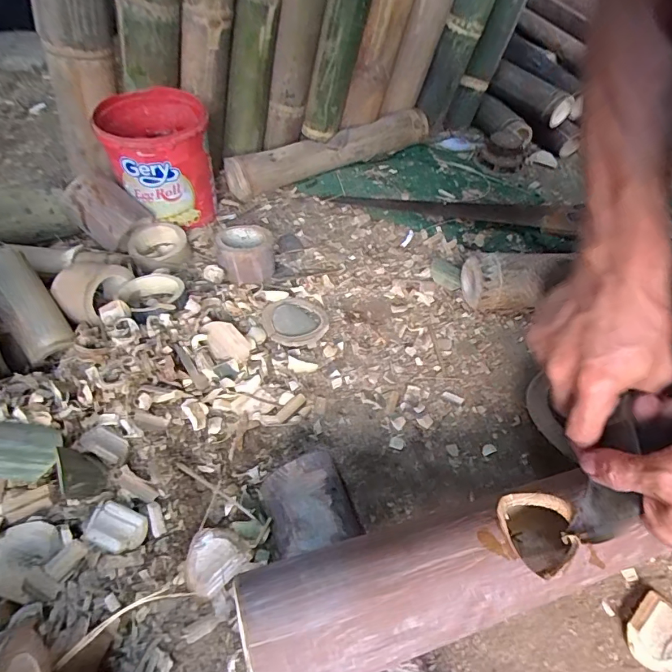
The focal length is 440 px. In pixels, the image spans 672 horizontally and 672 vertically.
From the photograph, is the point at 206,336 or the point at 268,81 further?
the point at 268,81

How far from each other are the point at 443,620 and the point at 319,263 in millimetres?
466

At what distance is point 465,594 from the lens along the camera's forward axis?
28.2 cm

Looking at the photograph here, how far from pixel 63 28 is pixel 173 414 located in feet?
1.539

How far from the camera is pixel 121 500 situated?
397 mm

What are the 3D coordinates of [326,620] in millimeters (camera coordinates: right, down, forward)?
(-5, 165, 256)

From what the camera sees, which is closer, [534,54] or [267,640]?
[267,640]

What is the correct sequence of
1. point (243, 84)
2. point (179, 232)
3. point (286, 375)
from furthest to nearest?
1. point (243, 84)
2. point (179, 232)
3. point (286, 375)

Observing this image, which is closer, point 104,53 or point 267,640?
point 267,640

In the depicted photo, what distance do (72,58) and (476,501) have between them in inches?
27.37

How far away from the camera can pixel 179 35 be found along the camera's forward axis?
1.966ft

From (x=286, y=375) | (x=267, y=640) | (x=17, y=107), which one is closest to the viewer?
(x=267, y=640)

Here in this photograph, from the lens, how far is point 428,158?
0.856m

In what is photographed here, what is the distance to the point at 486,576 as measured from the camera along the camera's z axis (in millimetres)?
289

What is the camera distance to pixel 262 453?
45.6cm

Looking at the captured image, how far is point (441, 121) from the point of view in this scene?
0.912 meters

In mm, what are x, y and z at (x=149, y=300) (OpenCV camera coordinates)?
(-231, -44, 547)

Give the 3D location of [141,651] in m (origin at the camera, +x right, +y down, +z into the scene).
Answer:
(-0.148, 0.240, 0.336)

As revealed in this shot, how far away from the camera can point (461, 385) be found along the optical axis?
20.48 inches

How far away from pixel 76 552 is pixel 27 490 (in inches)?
2.55

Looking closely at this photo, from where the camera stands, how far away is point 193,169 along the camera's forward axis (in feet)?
1.953

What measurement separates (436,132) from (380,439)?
2.368ft

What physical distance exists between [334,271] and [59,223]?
38.2 centimetres
